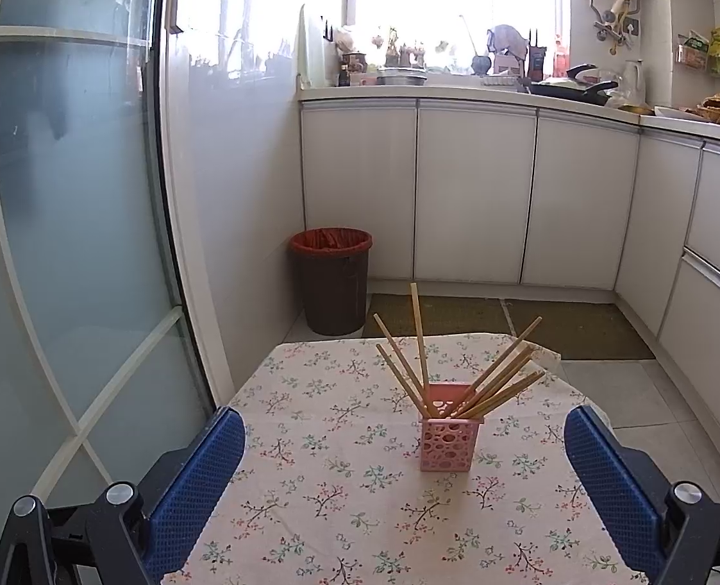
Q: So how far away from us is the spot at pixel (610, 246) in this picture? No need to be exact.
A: 125 centimetres
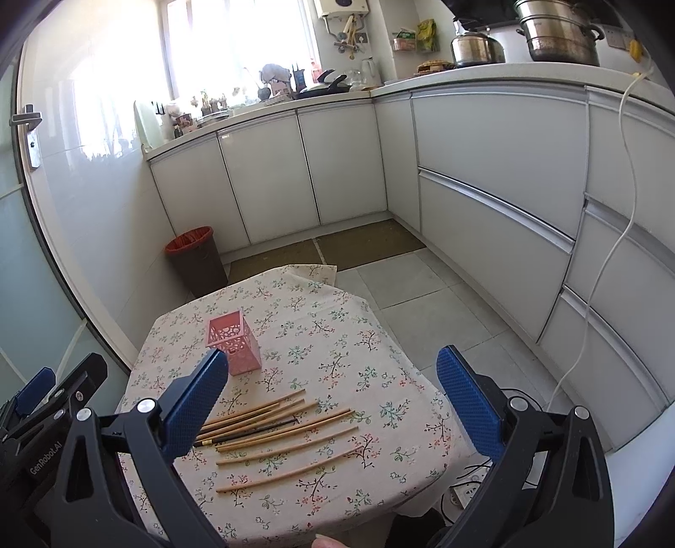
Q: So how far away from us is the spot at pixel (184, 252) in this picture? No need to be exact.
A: 101 centimetres
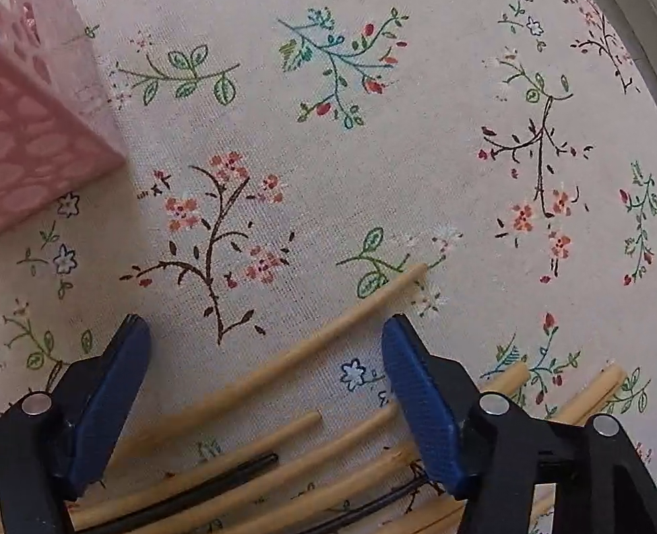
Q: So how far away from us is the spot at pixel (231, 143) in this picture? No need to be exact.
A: 12 centimetres
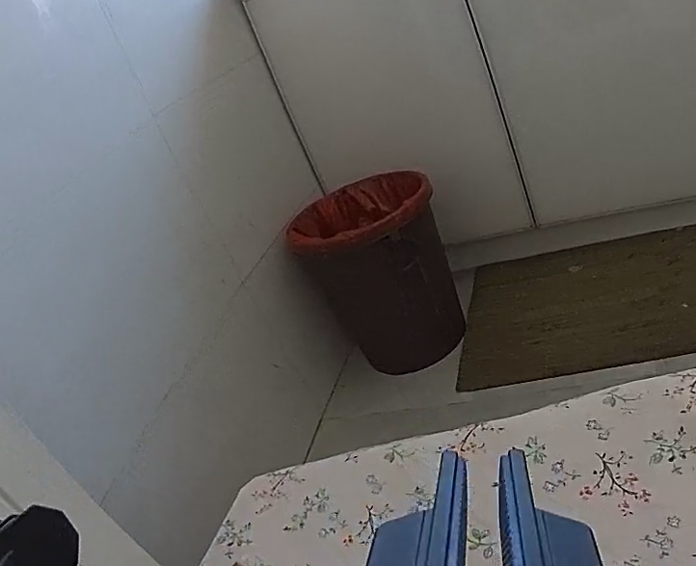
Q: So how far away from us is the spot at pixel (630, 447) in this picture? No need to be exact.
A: 41 centimetres
